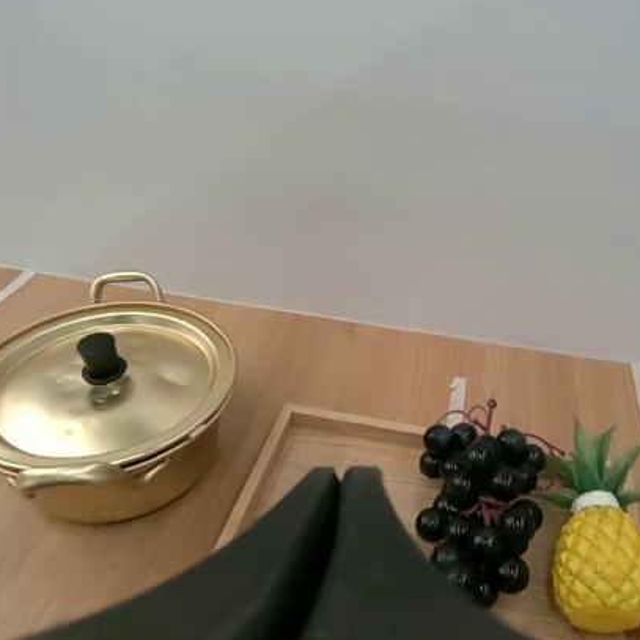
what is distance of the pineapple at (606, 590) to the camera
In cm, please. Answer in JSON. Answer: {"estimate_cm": 32.1}
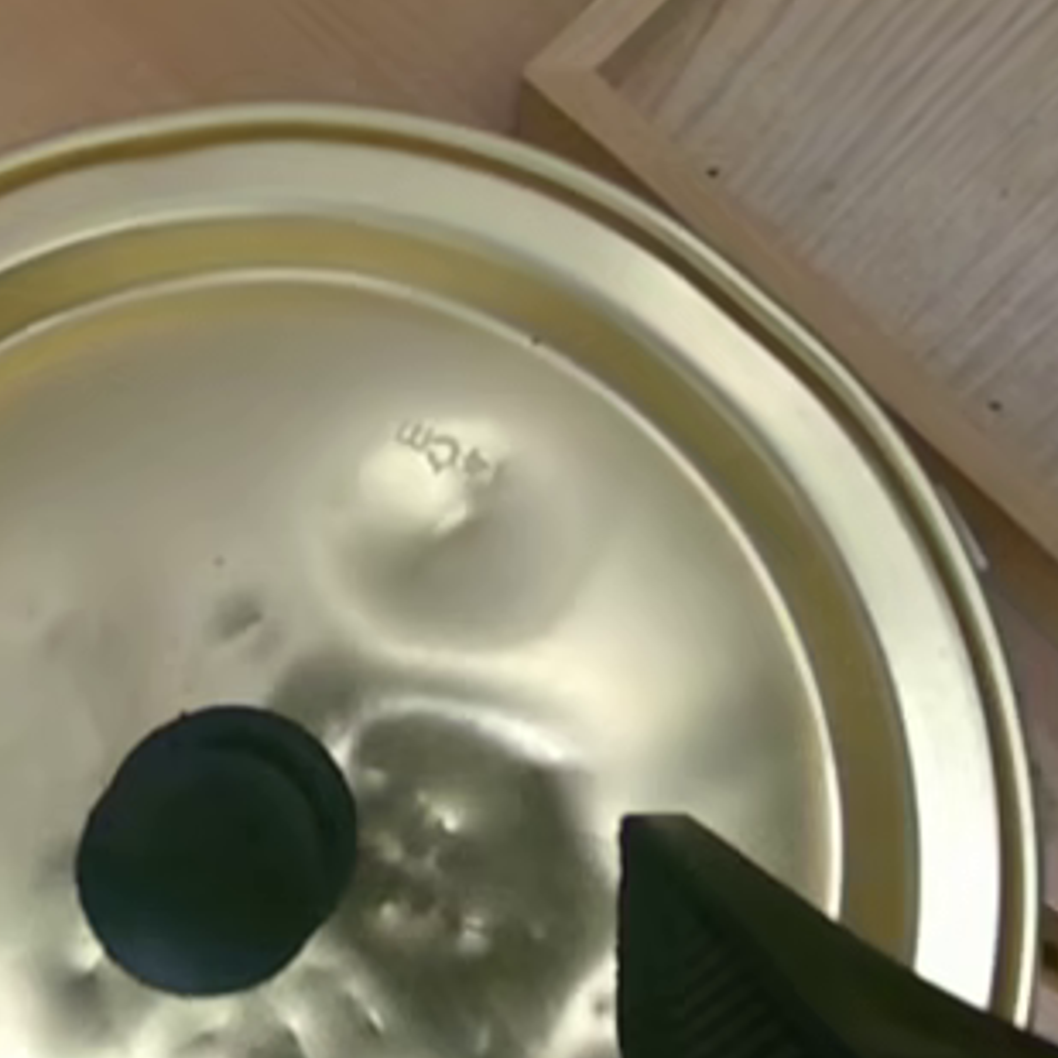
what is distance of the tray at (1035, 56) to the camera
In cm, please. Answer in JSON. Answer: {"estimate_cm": 21.9}
